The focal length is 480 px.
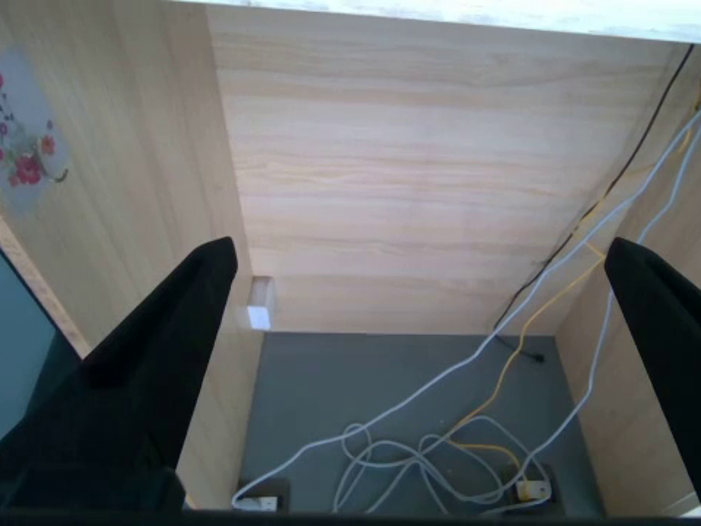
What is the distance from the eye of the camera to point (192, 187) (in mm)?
617

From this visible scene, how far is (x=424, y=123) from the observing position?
2.512ft

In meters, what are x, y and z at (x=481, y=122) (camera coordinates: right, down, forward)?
(0.202, -0.214, 0.763)

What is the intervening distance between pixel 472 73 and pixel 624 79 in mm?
225

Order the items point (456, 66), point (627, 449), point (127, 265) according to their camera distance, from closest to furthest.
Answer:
point (127, 265) < point (456, 66) < point (627, 449)

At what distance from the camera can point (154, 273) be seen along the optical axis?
50.5 cm

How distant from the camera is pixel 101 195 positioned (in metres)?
0.404

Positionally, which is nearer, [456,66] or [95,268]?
[95,268]

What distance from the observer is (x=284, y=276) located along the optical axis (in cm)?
100.5

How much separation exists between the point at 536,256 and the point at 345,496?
588 mm

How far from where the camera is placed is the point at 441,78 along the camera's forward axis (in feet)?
2.347

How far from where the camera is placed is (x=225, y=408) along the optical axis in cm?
80.8

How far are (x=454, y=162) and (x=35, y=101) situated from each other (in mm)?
612

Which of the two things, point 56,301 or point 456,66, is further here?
point 456,66

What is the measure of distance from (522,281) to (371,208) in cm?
37.3

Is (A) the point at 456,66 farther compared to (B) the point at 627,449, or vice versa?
(B) the point at 627,449

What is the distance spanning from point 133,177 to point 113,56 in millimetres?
98

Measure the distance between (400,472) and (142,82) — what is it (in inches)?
31.45

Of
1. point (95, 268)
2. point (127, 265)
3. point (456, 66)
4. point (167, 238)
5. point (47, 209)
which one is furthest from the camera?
point (456, 66)

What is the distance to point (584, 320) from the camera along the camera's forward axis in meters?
1.020

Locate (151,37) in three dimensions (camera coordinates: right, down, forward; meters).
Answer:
(-0.187, -0.213, 0.498)

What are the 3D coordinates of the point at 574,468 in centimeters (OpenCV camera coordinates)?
(45.3, 41.6, 96.8)

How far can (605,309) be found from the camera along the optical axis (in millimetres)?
950
